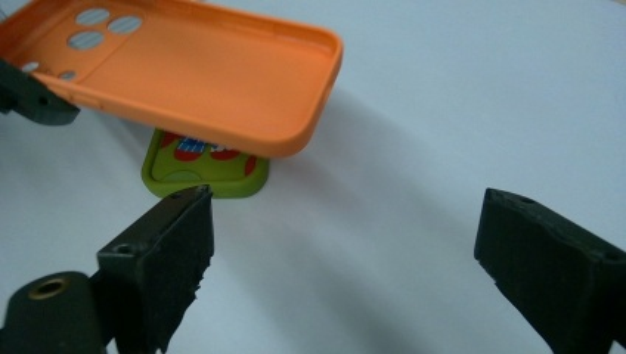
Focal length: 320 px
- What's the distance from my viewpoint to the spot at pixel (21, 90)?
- 0.123 m
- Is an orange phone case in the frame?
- yep
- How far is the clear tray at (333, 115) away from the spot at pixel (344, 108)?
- no clear tray visible
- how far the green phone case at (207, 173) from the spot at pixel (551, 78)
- 0.239 m
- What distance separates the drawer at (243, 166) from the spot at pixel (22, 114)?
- not in frame
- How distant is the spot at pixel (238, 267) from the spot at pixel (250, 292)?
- 0.015 m
